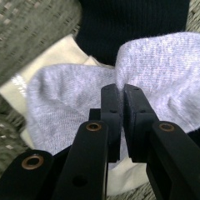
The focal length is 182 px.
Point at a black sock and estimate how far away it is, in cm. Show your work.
Pixel: (130, 20)
Opposite edges: (78, 33), (170, 33)
Size in the image = 170 - 78 = 92 px
Physical size: about 7.3 cm
Depth = focal length * physical size / size in the image = 182 * 7.3 / 92 = 14.4 cm
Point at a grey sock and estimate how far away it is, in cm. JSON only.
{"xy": [181, 74], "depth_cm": 13.2}
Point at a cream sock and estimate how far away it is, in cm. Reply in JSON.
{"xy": [56, 54], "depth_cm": 15.0}
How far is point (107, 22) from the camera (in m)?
0.142
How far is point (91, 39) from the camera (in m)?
0.145
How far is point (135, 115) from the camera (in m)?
0.084
